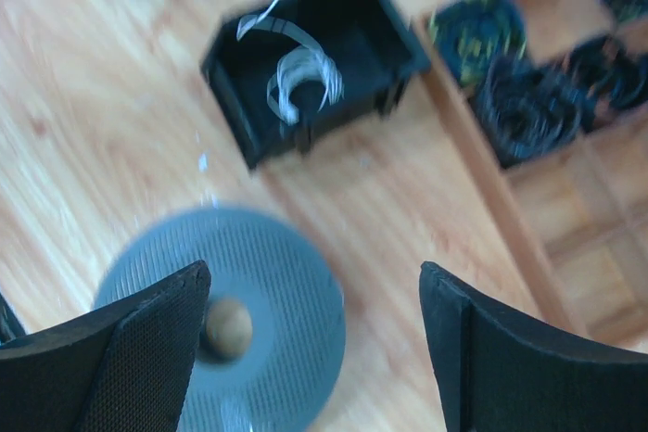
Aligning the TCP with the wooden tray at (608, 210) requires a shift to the right.
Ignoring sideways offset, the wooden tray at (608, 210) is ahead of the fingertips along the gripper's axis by 16 centimeters.
